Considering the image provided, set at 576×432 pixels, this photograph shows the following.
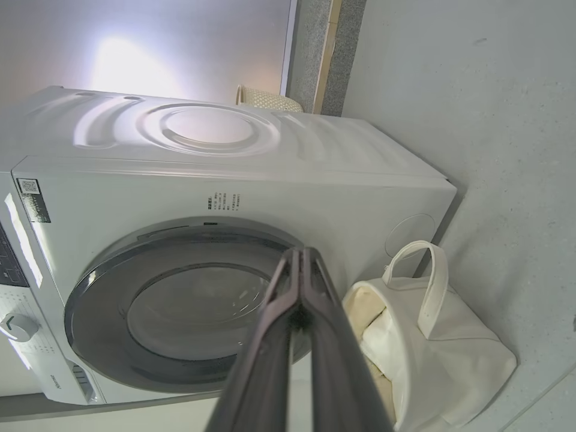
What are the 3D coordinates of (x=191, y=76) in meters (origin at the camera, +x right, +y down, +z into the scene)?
(-0.387, -0.556, 1.190)

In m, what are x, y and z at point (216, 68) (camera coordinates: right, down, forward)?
(-0.288, -0.590, 1.193)

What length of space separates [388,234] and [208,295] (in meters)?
0.366

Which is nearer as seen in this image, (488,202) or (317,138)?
(488,202)

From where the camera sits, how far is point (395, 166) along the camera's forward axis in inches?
23.05

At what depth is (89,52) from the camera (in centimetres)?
102.2

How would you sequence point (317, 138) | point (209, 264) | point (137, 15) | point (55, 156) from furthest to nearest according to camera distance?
1. point (137, 15)
2. point (317, 138)
3. point (209, 264)
4. point (55, 156)

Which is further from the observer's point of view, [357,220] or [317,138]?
[317,138]

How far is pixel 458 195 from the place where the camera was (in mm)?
566

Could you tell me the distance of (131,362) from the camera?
580 millimetres

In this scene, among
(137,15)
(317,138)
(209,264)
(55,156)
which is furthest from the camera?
(137,15)

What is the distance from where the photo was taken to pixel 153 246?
43.2 centimetres

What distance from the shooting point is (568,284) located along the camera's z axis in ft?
1.272

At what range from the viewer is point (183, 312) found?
1.978ft

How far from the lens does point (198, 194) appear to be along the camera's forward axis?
0.443 metres

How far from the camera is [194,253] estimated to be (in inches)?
18.23

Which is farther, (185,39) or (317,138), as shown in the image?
(185,39)

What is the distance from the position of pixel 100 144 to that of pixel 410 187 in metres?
0.494

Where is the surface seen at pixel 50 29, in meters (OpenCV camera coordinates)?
(-0.775, -0.609, 0.955)

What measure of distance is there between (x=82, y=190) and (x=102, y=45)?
3.003ft

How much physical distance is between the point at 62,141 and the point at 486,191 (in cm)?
68.3

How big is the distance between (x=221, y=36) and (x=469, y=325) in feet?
4.035

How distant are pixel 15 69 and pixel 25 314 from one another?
95.7cm
